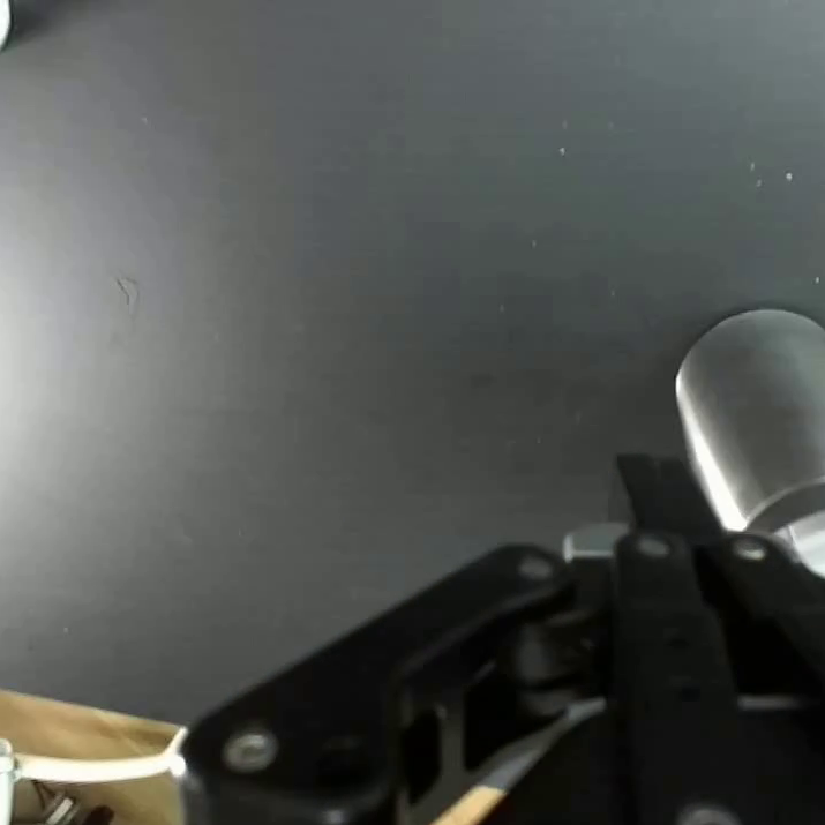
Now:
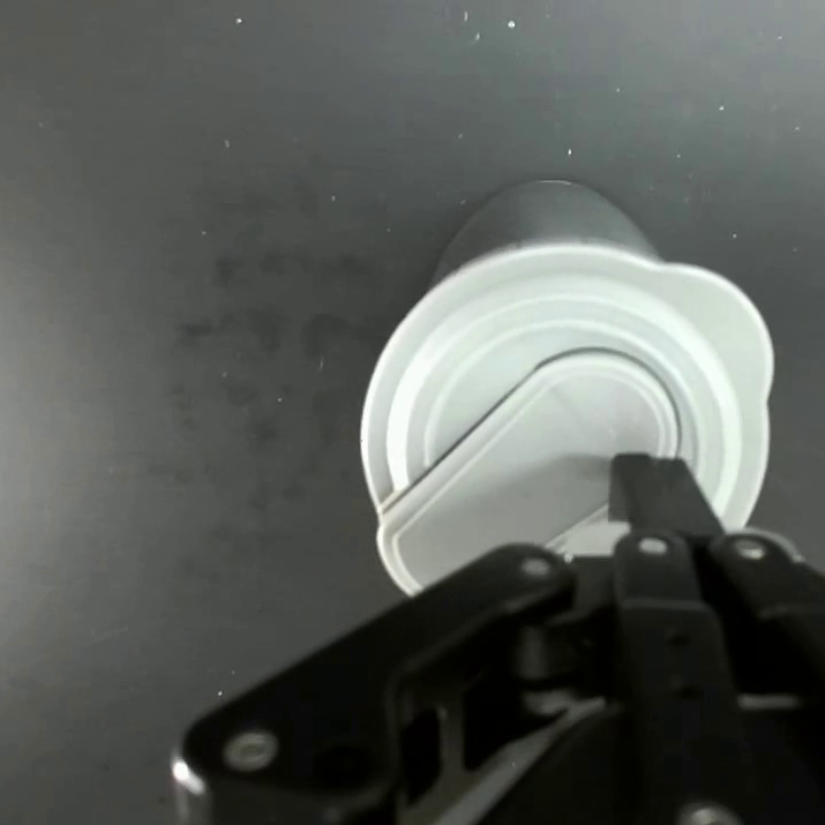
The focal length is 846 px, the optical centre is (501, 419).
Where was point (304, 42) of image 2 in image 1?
[613, 170]
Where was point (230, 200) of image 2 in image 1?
[528, 284]
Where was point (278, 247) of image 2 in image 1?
[560, 324]
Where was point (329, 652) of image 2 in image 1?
on the gripper
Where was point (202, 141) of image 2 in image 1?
[515, 237]
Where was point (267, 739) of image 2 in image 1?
on the gripper
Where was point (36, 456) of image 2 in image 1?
[335, 457]
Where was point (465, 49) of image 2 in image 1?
[746, 189]
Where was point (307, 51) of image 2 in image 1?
[615, 177]
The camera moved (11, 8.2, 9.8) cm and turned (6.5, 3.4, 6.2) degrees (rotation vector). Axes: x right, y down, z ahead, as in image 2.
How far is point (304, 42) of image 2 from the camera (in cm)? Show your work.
Match in image 1: (613, 170)
Lens distortion: small
Corrected for the turn = (613, 170) rotated by (-6.5, -3.4, -6.2) degrees = (538, 265)
Disparity in x = 538 - 304 = 234 px
Pixels from centre = 538 - 501 = 37 px
Depth = (focal length · move right - pixels from centre · move ahead) / disparity = (846 · 11 - 37 · 9.8) / 234 = (9306 - 362.6) / 234 = 8943.4 / 234 = 38.2 cm
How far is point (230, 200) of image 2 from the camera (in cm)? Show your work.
Match in image 1: (528, 284)
Lens distortion: small
Corrected for the turn = (528, 284) rotated by (-6.5, -3.4, -6.2) degrees = (468, 382)
Disparity in x = 468 - 230 = 238 px
Pixels from centre = 468 - 501 = -33 px
Depth = (focal length · move right - pixels from centre · move ahead) / disparity = (846 · 11 - (-33) · 9.8) / 238 = (9306 - (-323.4)) / 238 = 9629.4 / 238 = 40.5 cm
